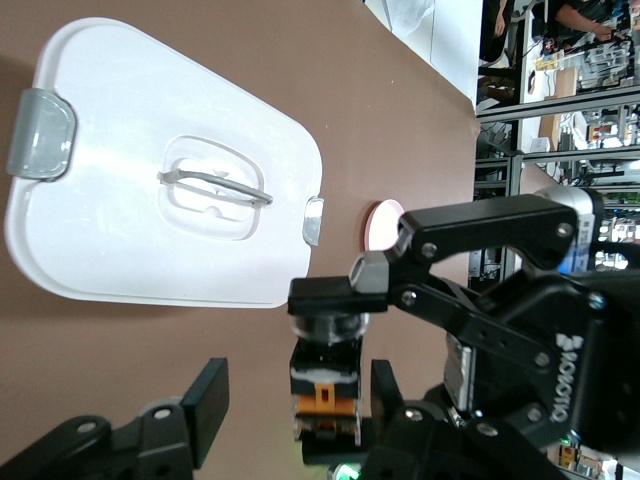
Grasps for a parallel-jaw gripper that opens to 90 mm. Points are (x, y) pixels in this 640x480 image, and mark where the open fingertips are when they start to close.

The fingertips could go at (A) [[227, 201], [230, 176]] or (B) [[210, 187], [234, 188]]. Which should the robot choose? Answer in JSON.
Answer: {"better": "A", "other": "too_narrow"}

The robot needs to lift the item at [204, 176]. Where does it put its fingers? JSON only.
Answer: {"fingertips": [[220, 201], [225, 173]]}

